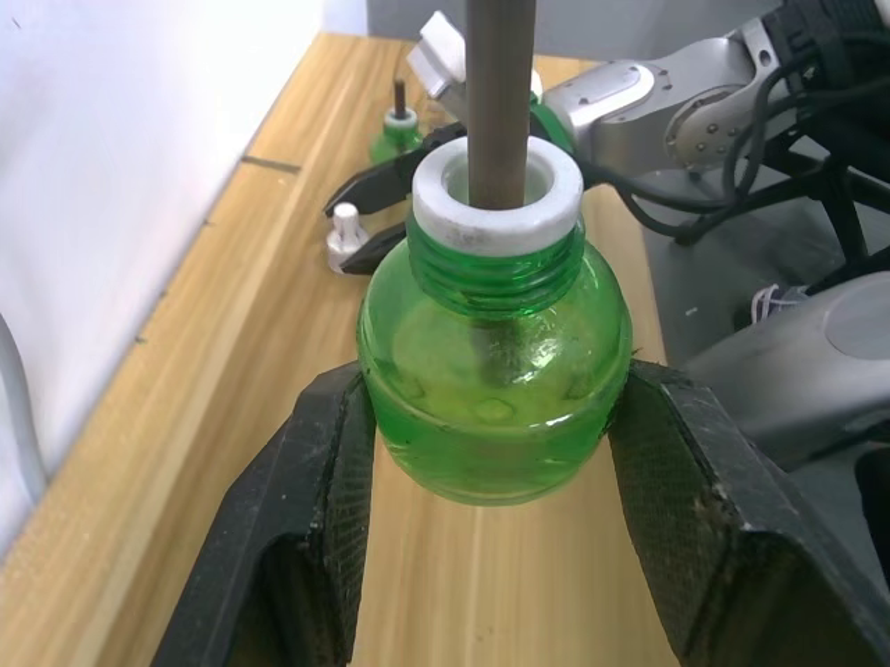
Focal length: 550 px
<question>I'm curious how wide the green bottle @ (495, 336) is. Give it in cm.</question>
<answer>4.1</answer>
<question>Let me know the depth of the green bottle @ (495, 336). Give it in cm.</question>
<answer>7.5</answer>
